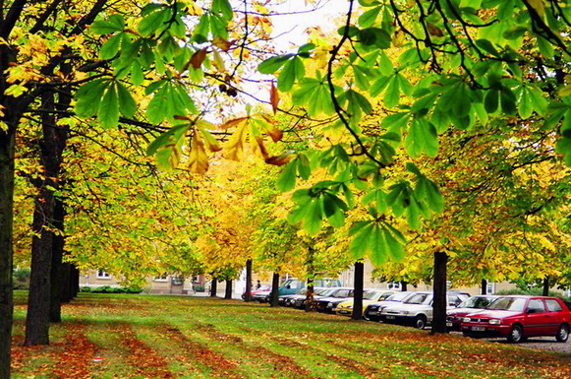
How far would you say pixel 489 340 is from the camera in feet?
82.0

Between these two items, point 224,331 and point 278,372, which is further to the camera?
point 224,331

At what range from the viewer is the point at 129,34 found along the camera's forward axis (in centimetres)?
317

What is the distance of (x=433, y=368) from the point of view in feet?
43.1

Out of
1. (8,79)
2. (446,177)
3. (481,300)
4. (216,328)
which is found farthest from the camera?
(481,300)

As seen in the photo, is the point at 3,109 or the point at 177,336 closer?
the point at 3,109

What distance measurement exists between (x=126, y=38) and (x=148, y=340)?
13.8 m

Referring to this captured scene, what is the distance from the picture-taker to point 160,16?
312 centimetres

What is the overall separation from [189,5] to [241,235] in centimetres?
2873

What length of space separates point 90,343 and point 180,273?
1731 inches

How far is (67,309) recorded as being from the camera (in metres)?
26.2

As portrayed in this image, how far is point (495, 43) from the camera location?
3397 mm

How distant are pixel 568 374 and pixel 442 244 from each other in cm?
449

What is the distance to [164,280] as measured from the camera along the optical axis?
69268mm

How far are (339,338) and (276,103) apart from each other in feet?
56.2

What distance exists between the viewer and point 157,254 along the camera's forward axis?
1617cm

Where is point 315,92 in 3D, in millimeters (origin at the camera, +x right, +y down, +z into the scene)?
(149, -476, 3026)

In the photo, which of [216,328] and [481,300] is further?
[481,300]

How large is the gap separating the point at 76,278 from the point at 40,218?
85.8ft

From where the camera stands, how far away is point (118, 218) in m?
14.3

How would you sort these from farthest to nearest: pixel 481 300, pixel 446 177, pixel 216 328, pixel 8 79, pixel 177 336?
1. pixel 481 300
2. pixel 216 328
3. pixel 177 336
4. pixel 446 177
5. pixel 8 79

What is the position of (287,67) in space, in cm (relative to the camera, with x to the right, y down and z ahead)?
(1, -54, 275)

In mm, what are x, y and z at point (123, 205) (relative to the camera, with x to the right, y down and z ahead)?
(-3702, 358, 14193)
